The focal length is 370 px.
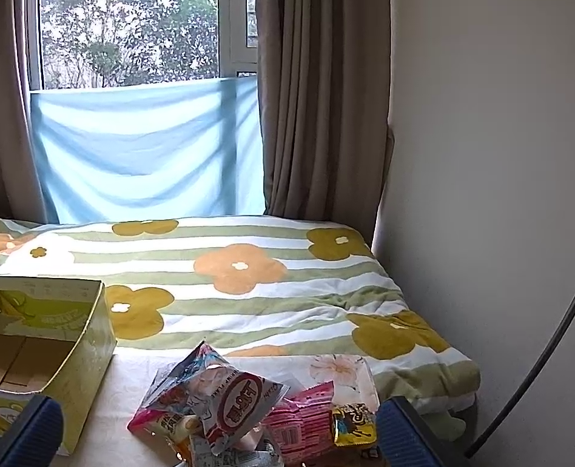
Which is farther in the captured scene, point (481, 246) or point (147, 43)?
point (147, 43)

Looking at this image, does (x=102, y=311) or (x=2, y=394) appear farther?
(x=102, y=311)

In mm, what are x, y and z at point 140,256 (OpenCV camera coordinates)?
(-485, 69, 1168)

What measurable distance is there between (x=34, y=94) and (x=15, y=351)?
4.548ft

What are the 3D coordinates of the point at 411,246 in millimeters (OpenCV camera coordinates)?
(472, 35, 1361)

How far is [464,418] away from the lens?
2.805 ft

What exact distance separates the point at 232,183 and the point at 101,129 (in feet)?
2.156

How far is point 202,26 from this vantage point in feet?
4.781

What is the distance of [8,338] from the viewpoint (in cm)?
50.3

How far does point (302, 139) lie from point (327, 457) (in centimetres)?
132.4

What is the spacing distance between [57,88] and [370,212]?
5.072 ft

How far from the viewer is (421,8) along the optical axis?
3.678 ft

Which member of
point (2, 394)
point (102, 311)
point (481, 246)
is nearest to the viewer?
point (2, 394)

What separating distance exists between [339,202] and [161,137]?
0.842 m

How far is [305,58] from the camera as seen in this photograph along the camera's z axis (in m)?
1.372

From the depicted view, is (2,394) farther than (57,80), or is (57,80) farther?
(57,80)

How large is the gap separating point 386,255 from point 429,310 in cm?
40.8

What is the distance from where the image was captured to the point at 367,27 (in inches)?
53.45

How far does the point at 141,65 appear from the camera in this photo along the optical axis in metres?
1.472

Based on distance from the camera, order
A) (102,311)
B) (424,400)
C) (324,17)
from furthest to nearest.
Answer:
(324,17), (424,400), (102,311)

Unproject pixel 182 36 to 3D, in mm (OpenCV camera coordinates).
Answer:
(-417, -902, 1460)

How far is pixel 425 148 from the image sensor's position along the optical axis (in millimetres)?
1256

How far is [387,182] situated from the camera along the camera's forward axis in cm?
157.7
